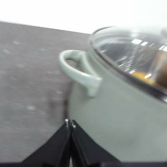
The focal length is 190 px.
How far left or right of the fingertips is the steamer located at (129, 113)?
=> Maybe 5.7 centimeters to the right.
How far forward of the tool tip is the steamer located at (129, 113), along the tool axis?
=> Roughly 4.7 centimeters.
